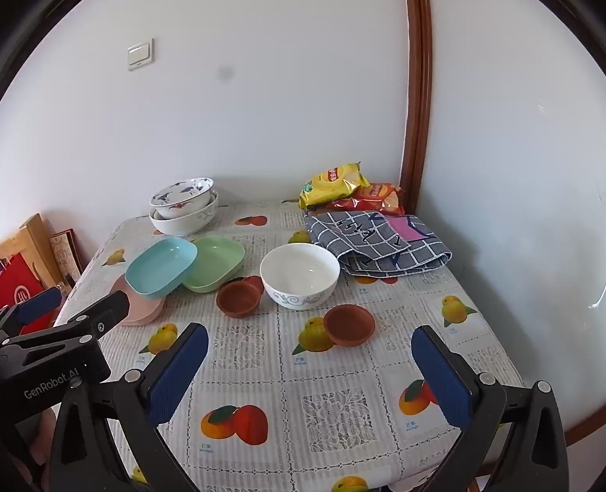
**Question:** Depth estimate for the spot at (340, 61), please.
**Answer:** 52.9cm

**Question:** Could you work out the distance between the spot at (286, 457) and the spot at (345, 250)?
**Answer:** 31.9cm

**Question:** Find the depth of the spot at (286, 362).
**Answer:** 29.5cm

